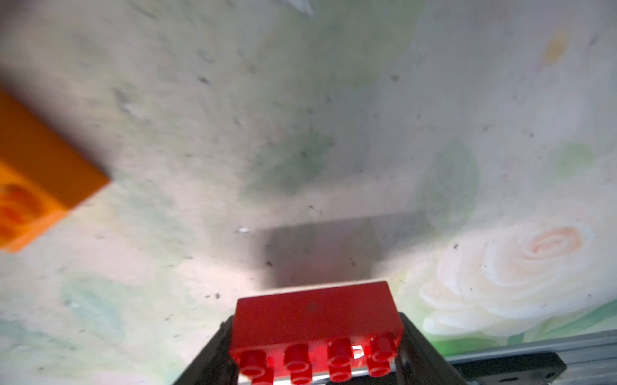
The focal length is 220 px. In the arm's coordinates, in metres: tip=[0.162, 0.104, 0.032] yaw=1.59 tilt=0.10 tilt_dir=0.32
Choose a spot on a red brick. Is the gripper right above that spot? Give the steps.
Red brick: pixel (313, 310)
Spot straight below the gripper: (313, 322)
Offset right in the picture ≈ 0.000 m
Offset up in the picture ≈ 0.018 m
Picture right, in the arm's axes = (cos(yaw), sin(yaw)) = (cos(1.59), sin(1.59)) = (-0.019, 1.000)
Picture up, in the arm's axes = (-sin(yaw), cos(yaw)) = (-1.000, -0.019)
Move = offset right * picture right + offset up * picture up = 0.000 * (-0.019, 1.000) + 0.018 * (-1.000, -0.019) = (-0.018, 0.000) m
Goal = tip + move = (0.162, 0.104) + (-0.018, 0.000) = (0.144, 0.104) m
Length of the move = sqrt((-0.018)^2 + 0.000^2) = 0.018 m
Lined up (within 0.02 m)? 0.018 < 0.02, so yes
